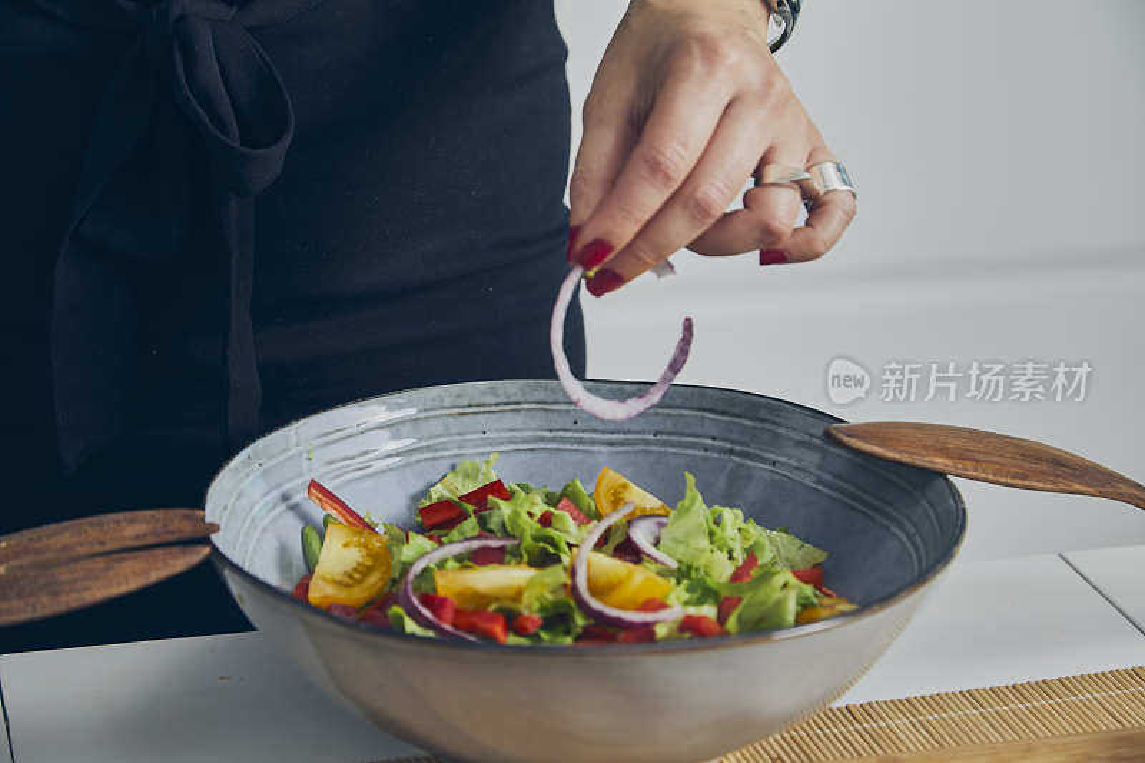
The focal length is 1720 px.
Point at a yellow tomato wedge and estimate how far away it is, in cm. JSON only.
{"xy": [484, 584], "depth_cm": 61.9}
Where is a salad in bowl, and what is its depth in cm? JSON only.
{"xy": [560, 566], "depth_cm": 62.1}
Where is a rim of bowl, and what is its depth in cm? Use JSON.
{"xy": [604, 649], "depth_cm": 53.7}
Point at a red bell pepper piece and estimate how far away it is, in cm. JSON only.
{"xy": [455, 513], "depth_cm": 71.0}
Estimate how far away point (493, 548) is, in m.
0.661
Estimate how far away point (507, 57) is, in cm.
85.2
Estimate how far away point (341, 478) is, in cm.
72.2
